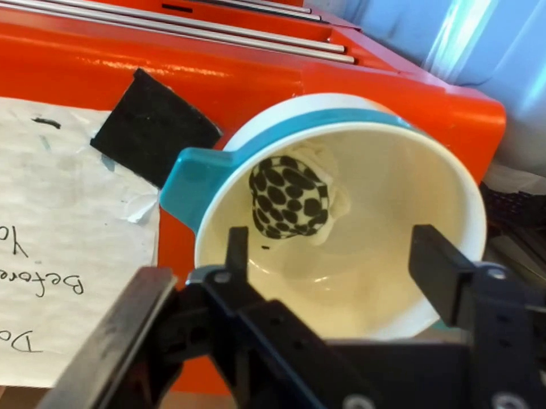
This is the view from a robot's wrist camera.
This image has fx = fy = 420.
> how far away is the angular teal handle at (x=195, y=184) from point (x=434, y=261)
The distance from point (x=434, y=261) to the angular teal handle at (x=195, y=184) is 9.3 centimetres.
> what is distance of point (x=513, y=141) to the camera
Point (x=513, y=141) lies at roughly 38.8 centimetres from the camera.
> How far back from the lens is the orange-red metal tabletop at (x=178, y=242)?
From where the picture was taken, the orange-red metal tabletop at (x=178, y=242) is about 24.3 centimetres away.
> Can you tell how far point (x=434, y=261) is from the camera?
Point (x=434, y=261) appears at a camera distance of 14.2 centimetres.
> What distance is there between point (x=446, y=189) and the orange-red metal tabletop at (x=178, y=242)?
The estimated distance from the orange-red metal tabletop at (x=178, y=242) to point (x=446, y=189) is 14.6 centimetres.
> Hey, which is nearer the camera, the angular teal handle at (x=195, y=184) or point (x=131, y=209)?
Of the angular teal handle at (x=195, y=184) and point (x=131, y=209), the shallower in depth is the angular teal handle at (x=195, y=184).
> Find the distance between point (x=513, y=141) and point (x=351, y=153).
The estimated distance from point (x=351, y=153) to point (x=513, y=141) is 26.6 centimetres.
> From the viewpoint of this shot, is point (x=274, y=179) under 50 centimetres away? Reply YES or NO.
YES
